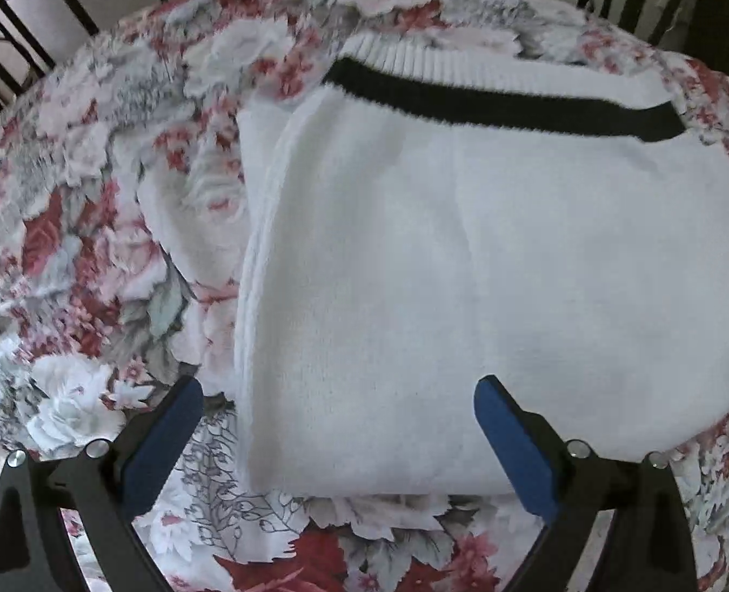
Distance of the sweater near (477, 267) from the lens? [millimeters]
Roughly 151 millimeters.
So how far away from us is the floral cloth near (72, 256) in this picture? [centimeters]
Estimated at 17.9 centimeters.
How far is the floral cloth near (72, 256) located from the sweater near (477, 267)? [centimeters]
approx 27.6 centimeters
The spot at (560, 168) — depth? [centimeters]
About 15.8 centimeters from the camera.
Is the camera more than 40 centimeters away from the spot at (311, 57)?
Nope.
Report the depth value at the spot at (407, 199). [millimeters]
About 160 millimeters from the camera.
